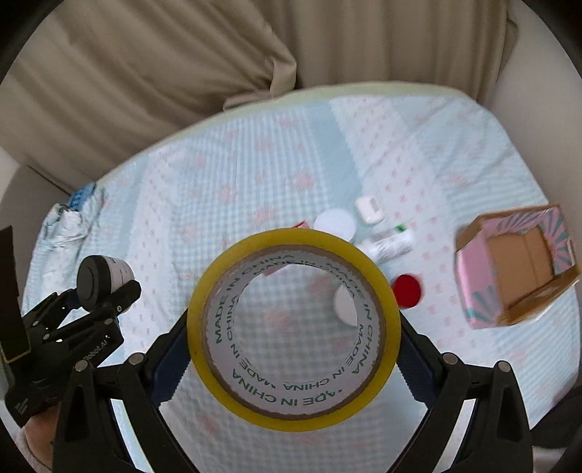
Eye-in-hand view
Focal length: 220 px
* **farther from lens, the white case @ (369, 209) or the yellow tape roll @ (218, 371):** white case
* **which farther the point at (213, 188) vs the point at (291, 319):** point at (213, 188)
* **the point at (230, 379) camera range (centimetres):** 9.1
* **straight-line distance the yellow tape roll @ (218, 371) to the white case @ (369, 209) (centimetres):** 36.3
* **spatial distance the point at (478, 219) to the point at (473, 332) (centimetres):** 19.2
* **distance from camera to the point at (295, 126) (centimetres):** 49.9
